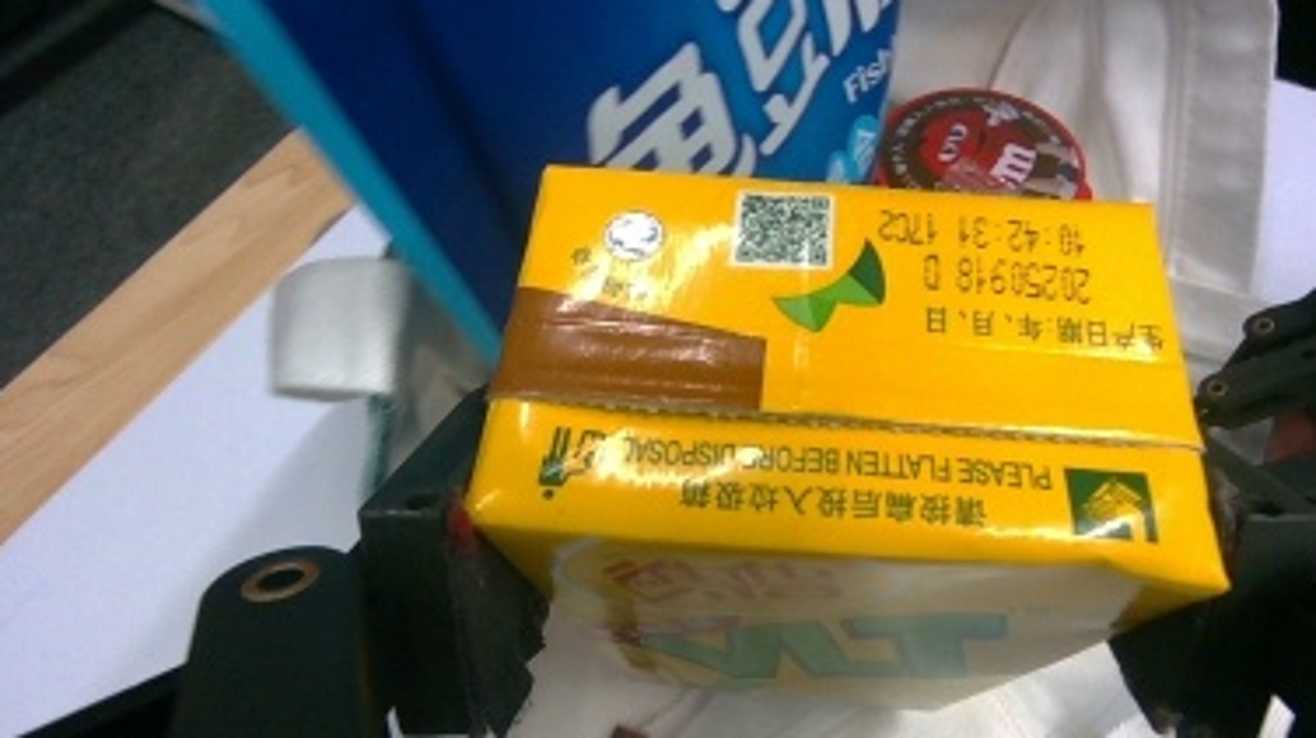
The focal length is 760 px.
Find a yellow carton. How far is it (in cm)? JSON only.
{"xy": [841, 477], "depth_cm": 7.1}
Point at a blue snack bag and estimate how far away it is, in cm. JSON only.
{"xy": [456, 82], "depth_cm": 10.0}
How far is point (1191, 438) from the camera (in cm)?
7.1
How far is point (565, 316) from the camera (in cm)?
7.8
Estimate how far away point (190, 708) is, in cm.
5.4
